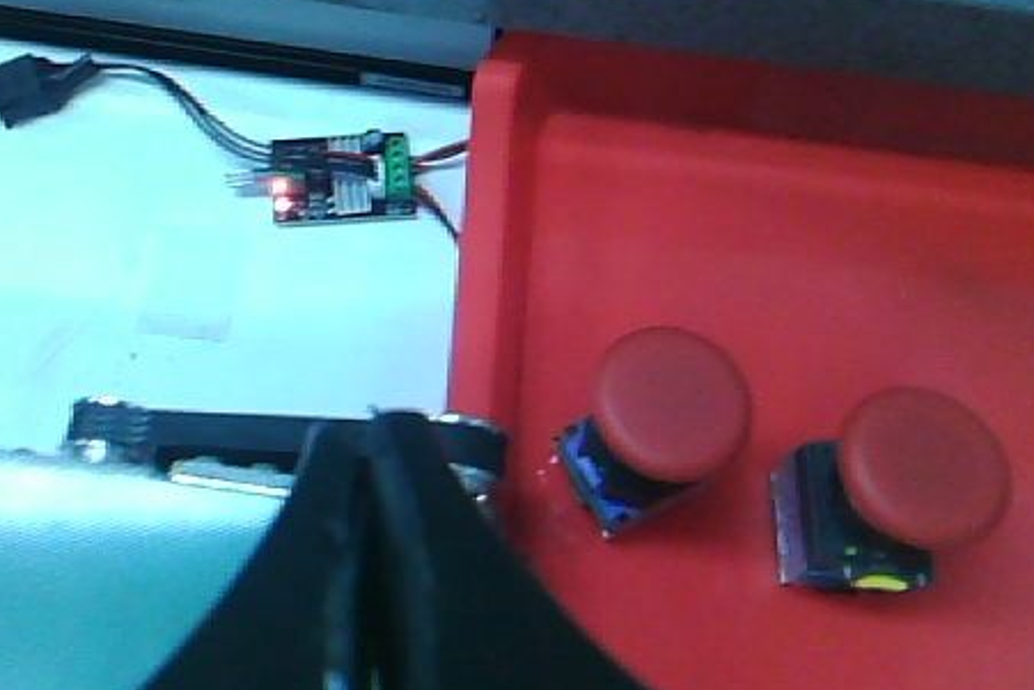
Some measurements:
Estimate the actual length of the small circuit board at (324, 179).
Approx. 2.0 inches.

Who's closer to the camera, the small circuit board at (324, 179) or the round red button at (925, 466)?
The round red button.

